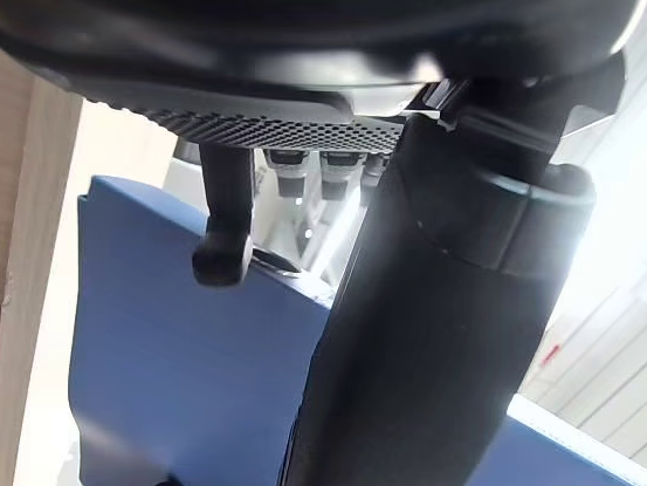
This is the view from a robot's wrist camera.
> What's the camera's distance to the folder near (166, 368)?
13.5 centimeters from the camera.
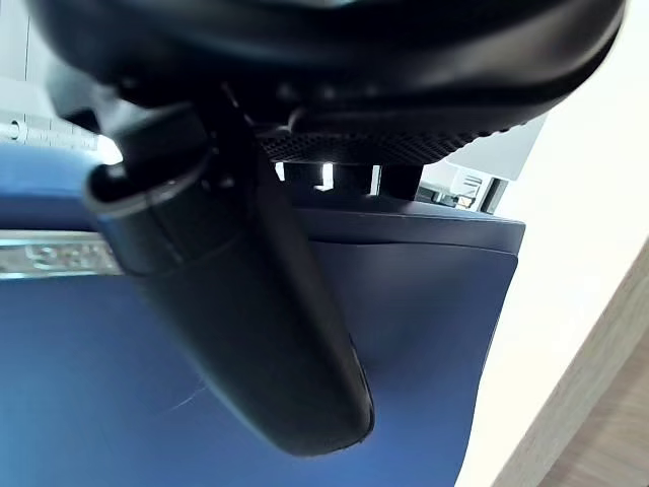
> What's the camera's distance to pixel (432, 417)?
12.1 centimeters from the camera.
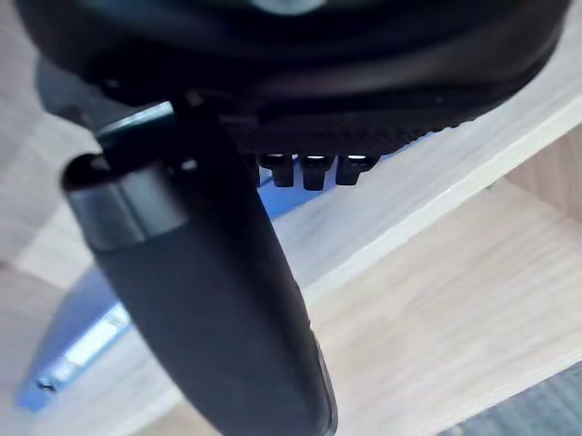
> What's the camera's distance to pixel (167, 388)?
21.0 centimeters from the camera.
